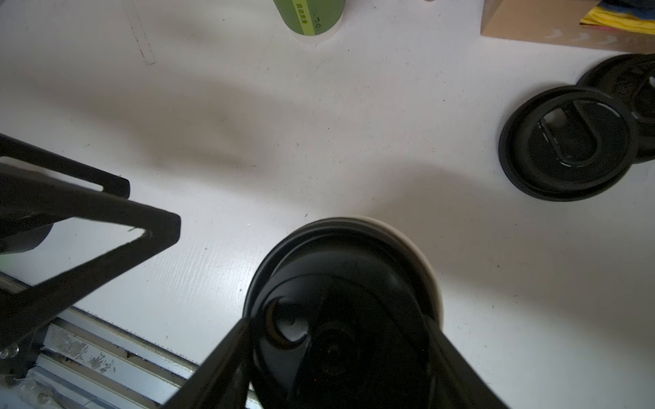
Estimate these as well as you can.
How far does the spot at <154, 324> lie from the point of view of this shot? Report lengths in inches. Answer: Its depth is about 9.1 inches.
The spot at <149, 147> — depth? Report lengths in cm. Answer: The depth is 24.7 centimetres.
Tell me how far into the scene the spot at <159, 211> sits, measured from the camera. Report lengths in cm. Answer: Around 11.7 centimetres.
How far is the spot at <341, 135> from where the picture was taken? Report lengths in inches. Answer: Looks like 8.9 inches.
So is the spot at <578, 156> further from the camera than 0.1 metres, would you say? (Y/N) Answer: Y
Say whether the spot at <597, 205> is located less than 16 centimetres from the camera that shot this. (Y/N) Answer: N
